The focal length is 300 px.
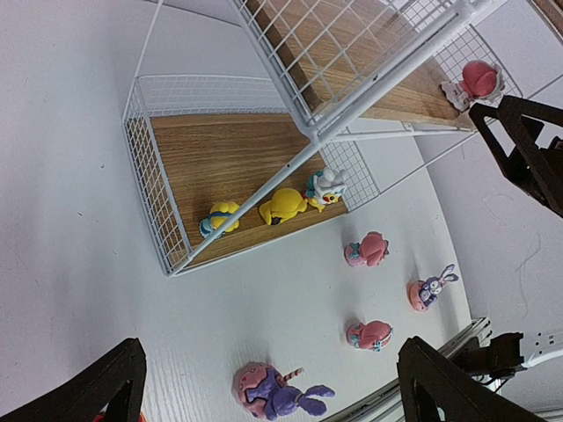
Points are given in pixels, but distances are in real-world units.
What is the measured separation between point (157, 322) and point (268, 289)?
0.138 meters

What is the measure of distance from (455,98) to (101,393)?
0.321 meters

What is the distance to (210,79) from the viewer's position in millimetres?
436

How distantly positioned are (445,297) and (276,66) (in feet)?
2.100

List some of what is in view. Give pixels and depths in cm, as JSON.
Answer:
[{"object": "purple plastic bunny", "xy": [281, 397], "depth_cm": 25.4}]

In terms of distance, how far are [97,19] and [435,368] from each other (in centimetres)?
56.2

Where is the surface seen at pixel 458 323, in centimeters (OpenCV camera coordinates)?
(42.8, 27.1, 56.2)

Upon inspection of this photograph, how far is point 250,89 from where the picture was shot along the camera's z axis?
476mm

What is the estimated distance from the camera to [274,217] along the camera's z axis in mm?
361

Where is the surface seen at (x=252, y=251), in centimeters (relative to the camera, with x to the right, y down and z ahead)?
(-2.4, 5.6, 35.9)

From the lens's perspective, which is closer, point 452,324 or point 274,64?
point 274,64

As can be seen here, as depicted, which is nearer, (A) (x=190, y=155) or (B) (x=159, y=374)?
(B) (x=159, y=374)

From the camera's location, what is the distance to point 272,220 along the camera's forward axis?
0.365m

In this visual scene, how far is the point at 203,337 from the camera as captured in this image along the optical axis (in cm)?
28.5

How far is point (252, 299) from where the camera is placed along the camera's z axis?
33.3 cm

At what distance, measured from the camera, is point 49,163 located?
0.260 meters

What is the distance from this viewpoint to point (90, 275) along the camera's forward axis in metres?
0.247

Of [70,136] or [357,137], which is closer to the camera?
[357,137]
